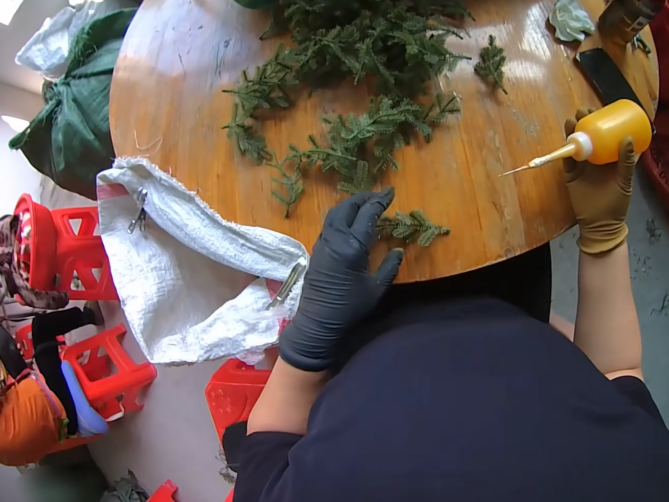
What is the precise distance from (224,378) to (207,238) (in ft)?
1.57

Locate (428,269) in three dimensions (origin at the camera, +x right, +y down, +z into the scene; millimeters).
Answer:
(109, 21, 356)

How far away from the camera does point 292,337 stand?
0.31m

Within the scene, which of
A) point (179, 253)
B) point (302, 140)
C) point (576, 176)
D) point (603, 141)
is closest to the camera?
point (603, 141)

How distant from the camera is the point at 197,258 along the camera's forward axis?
584 millimetres

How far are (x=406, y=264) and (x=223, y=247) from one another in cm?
24.4

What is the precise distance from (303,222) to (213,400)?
61.0cm

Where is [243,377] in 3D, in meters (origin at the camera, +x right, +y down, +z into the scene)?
(-0.239, 0.315, 0.732)

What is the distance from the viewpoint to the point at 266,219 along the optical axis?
15.96 inches

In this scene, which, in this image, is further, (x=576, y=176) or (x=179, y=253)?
(x=179, y=253)

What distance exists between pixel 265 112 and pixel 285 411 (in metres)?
0.39

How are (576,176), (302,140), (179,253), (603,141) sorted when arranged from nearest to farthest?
(603,141)
(576,176)
(302,140)
(179,253)

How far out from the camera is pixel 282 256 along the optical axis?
394 millimetres

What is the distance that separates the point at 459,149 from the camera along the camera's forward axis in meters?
0.35

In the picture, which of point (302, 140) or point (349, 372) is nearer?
point (349, 372)

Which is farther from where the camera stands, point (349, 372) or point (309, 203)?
point (309, 203)

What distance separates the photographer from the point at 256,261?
405 mm

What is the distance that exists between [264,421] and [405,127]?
15.63 inches

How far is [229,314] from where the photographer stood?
0.41m

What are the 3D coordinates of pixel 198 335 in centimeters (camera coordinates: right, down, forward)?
(-20.1, 12.0, 41.8)

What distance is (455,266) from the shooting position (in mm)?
350

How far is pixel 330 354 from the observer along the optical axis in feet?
0.99

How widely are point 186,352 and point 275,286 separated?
171 mm
